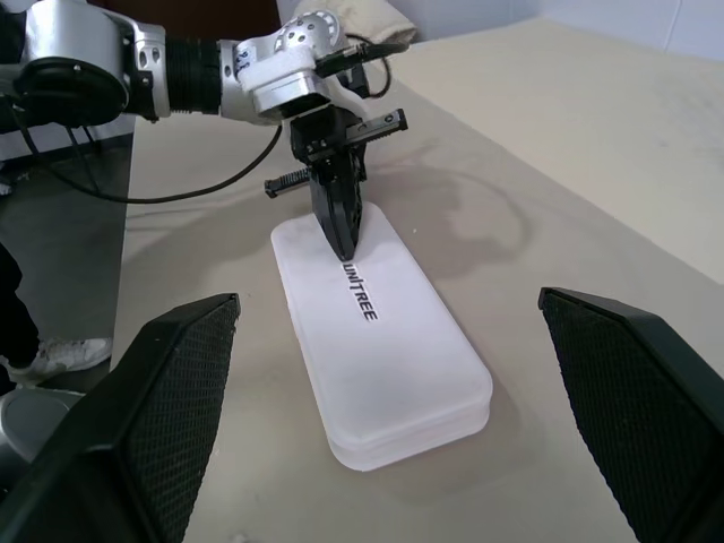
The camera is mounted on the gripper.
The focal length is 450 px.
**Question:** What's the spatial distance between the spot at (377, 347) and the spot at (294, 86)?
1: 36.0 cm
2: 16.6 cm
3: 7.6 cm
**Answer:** 2

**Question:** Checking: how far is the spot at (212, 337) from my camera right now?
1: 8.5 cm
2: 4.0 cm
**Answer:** 1

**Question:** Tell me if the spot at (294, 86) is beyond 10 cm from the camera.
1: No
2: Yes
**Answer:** 2

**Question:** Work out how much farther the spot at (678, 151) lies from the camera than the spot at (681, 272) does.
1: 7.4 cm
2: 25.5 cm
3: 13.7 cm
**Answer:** 3

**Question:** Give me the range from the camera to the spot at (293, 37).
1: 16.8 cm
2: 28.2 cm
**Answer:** 2

